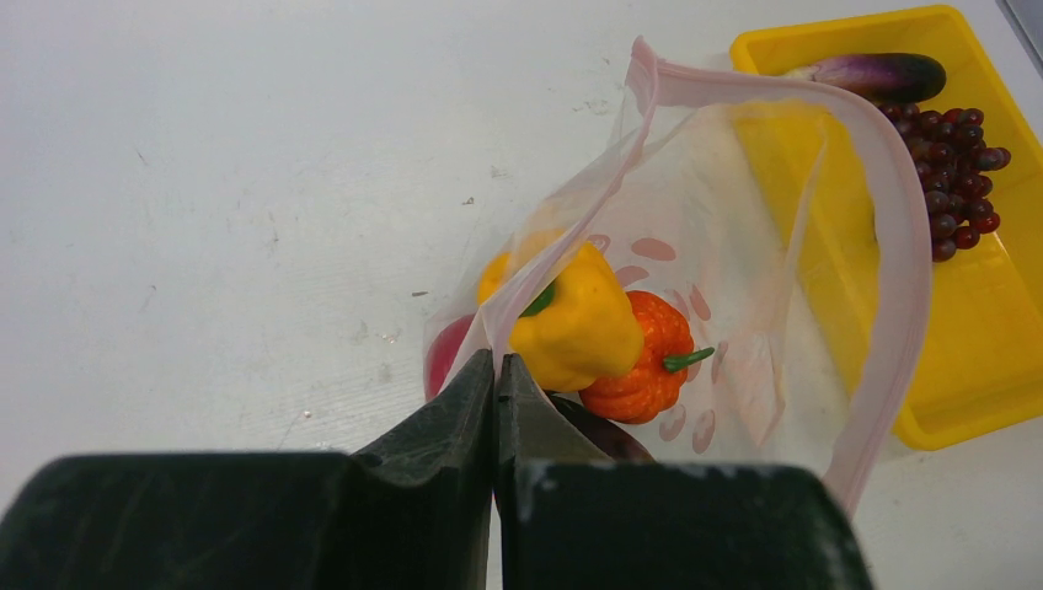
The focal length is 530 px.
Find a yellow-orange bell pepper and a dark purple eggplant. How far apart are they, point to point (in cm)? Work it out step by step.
Yellow-orange bell pepper: at (578, 320), depth ~ 23.6 cm
Dark purple eggplant: at (880, 76), depth ~ 50.5 cm
Difference in the image plane ~ 39.2 cm
Depth difference = 50.5 - 23.6 = 26.9 cm
Straight-line distance = sqrt(difference in the image plane**2 + depth difference**2) = sqrt(39.2**2 + 26.9**2) = 47.5 cm
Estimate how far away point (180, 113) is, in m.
0.449
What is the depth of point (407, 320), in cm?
42.2
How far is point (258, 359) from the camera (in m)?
0.400
